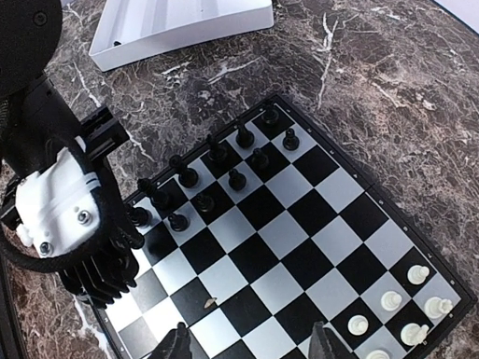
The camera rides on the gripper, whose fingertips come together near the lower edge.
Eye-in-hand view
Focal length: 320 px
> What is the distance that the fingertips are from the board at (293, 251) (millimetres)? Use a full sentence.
Measured at the fingertips, my distance to the board at (293, 251) is 168 mm.
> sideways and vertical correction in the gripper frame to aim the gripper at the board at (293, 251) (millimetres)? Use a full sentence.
The alignment correction needed for the board at (293, 251) in gripper coordinates is 36 mm right and 75 mm down.
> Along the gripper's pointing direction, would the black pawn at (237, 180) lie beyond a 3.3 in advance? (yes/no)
yes
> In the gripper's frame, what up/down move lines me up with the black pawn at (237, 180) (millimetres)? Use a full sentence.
The TCP, moving up or down in the end effector's frame to center on the black pawn at (237, 180), needs to go 35 mm down.
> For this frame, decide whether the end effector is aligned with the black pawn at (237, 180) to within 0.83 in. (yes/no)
no
